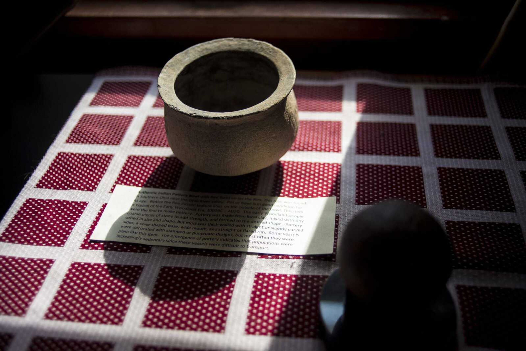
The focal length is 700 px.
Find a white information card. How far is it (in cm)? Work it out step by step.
Pixel: (219, 221)
Edge pixels: (101, 217), (333, 227)
Apparent span = sqrt((333 - 101)^2 + (227 - 217)^2) = 232 px
Real span ≈ 16.2 cm
Distance = focal length * real span / apparent span = 700 * 16.2 / 232 = 48.9 cm
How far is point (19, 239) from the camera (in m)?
0.483
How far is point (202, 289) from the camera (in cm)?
45.0
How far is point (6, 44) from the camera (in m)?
0.452
